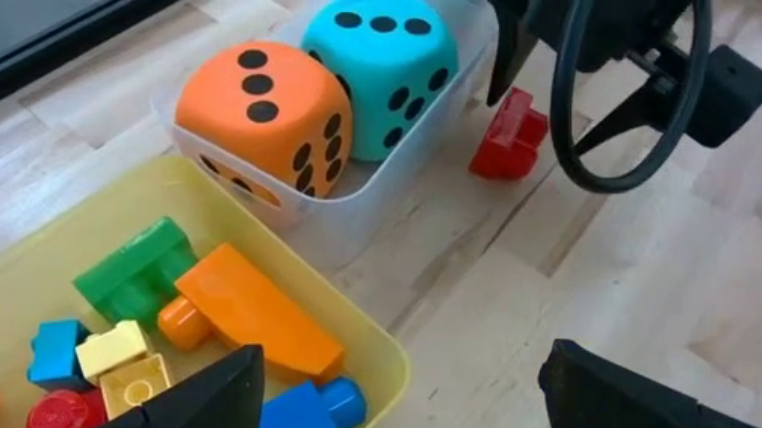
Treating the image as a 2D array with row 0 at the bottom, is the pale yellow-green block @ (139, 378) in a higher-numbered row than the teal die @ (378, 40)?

No

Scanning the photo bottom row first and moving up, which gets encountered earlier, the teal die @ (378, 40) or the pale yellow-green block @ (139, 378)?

The pale yellow-green block

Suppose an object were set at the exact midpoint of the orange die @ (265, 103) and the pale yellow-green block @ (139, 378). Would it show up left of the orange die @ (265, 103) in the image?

Yes

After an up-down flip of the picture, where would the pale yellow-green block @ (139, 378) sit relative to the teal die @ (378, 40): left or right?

Left

